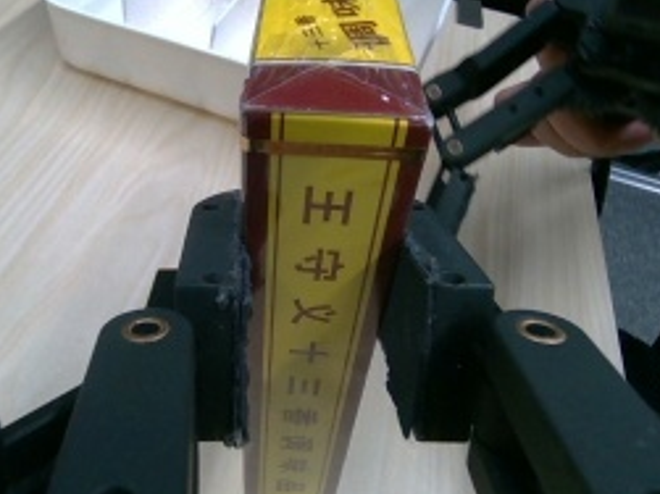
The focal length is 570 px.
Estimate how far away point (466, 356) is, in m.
0.077
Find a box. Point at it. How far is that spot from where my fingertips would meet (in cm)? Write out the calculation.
Where the fingertips would meet: pixel (306, 240), depth: about 11.4 cm
Box: pixel (337, 116), depth: about 7.2 cm
Ahead = object depth - fingertip depth = 7.2 - 11.4 = -4.2 cm
Right of the fingertips: about 0.1 cm
Down from the fingertips: about -1.8 cm
Straight-line distance = sqrt(ahead^2 + right^2 + down^2) = sqrt((-4.2)^2 + 0.1^2 + (-1.8)^2) = 4.6 cm
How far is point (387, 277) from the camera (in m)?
0.088
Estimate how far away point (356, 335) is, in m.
0.095
